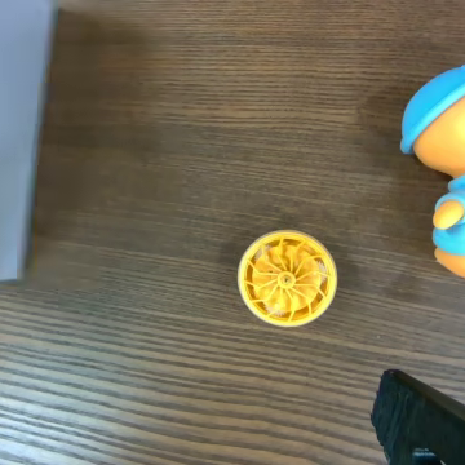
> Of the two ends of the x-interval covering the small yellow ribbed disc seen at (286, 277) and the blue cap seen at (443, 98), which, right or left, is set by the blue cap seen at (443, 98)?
right
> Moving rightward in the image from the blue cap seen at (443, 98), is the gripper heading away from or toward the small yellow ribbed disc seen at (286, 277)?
away from
